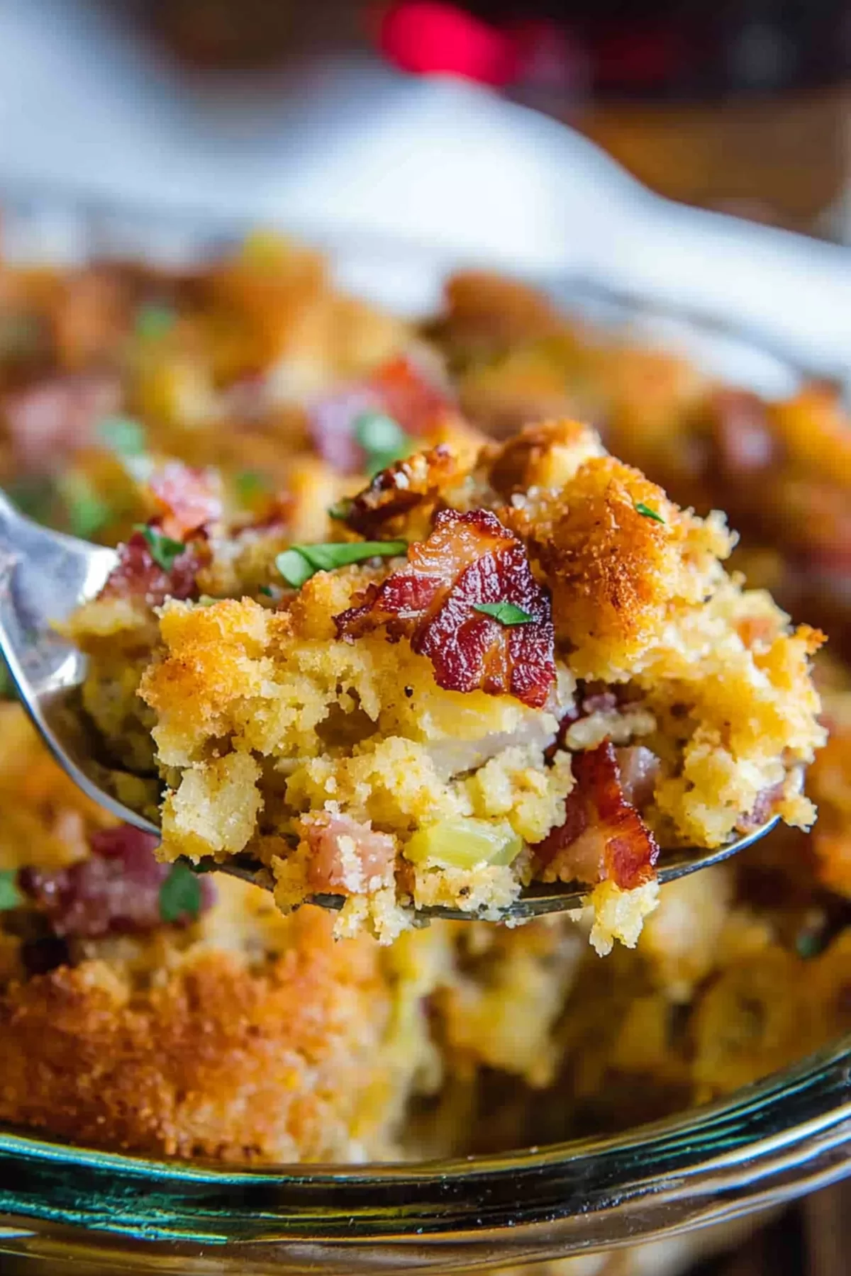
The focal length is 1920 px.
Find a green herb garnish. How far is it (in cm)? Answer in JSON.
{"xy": [330, 558], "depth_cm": 22.5}
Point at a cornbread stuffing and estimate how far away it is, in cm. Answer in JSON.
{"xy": [466, 687], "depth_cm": 20.8}
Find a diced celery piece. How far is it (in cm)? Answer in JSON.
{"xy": [464, 843], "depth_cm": 21.0}
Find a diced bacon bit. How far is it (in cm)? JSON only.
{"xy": [452, 612], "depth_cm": 21.0}
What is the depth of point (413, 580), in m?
0.213
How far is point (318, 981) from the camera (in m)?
0.244
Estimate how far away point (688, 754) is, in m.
0.220
